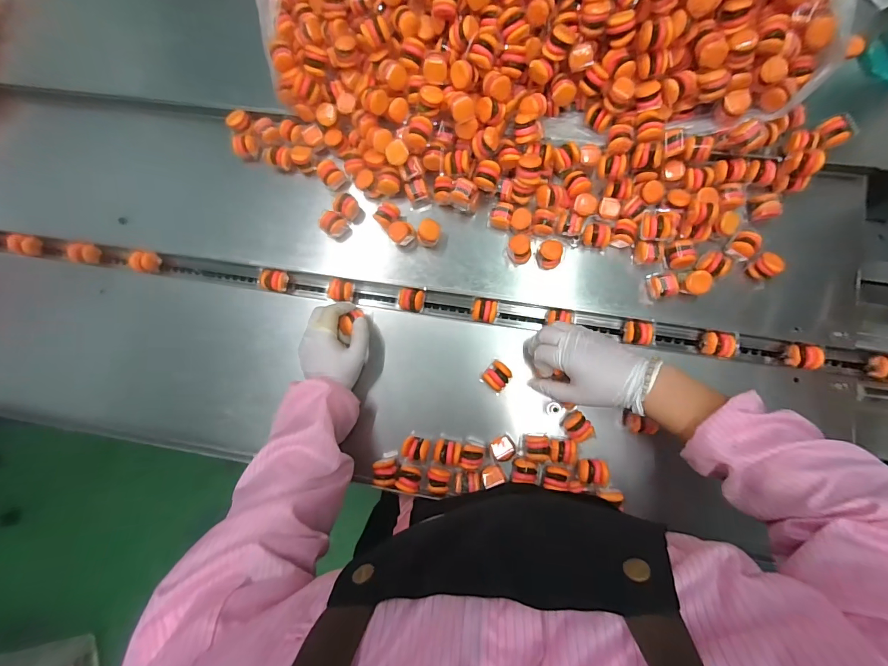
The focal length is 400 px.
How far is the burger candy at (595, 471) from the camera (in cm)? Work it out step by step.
Endpoints: (576, 472), (609, 472)
Actual size: about 4.0 cm
Apparent size = 609 - 576 = 33 px
Depth = focal length * actual size / apparent size = 400 * 4.0 / 33 = 48.5 cm
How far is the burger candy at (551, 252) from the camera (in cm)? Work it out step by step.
Endpoints: (550, 239), (550, 269)
Actual size: about 4.0 cm
Apparent size = 269 - 239 = 30 px
Depth = focal length * actual size / apparent size = 400 * 4.0 / 30 = 53.3 cm
